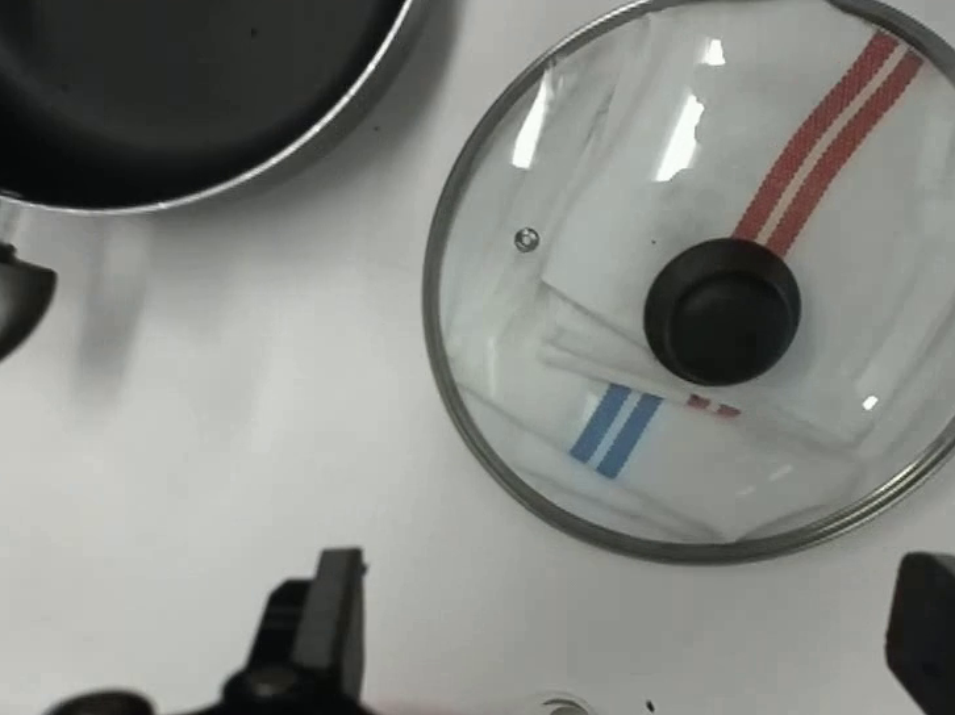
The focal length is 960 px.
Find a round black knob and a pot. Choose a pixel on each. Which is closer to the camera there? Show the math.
Round black knob: pixel (724, 304), depth ≈ 38.3 cm
Pot: pixel (75, 107), depth ≈ 43.4 cm
Compare the depths: 38.3 < 43.4
Answer: round black knob
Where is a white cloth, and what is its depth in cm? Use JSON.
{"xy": [905, 231], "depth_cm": 41.2}
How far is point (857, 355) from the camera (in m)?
0.429
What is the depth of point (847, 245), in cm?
41.4
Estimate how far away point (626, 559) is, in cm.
48.5
